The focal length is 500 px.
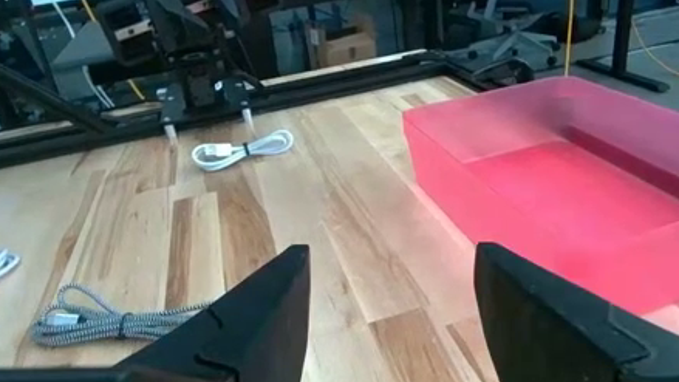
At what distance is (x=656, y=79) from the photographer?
3041mm

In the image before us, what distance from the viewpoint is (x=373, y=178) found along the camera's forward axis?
505mm

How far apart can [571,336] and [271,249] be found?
36.4 cm

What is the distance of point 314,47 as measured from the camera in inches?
133.14

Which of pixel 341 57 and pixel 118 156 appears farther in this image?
pixel 341 57

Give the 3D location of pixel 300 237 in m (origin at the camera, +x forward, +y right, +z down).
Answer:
(0.430, -0.033, 0.039)

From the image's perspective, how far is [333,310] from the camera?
13.58 inches

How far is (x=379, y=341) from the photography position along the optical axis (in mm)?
316

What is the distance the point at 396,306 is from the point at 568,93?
1.000 feet

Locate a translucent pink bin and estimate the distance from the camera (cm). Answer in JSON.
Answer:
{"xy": [620, 192], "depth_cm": 42.5}

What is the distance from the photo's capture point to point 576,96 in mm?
495

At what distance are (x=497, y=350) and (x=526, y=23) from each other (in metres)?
4.034

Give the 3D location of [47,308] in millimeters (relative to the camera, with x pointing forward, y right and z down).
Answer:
(386, -222, 89)

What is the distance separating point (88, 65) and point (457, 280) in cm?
100.8

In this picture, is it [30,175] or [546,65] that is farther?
[546,65]

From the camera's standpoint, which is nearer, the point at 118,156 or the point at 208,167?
the point at 208,167

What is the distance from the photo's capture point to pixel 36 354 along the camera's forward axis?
344 mm

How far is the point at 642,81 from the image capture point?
9.866ft
